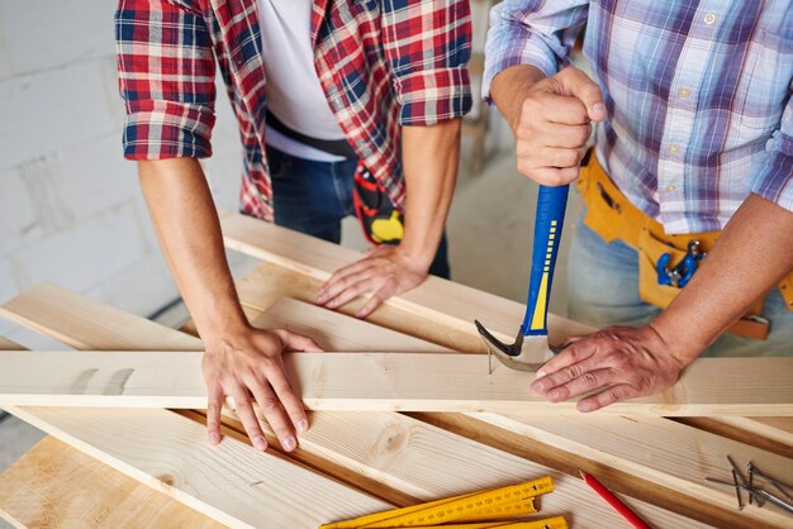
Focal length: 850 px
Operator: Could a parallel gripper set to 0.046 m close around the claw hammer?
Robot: Nope
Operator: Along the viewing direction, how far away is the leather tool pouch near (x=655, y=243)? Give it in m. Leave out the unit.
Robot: 1.5
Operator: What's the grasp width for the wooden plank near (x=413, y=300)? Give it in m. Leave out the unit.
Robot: 0.1
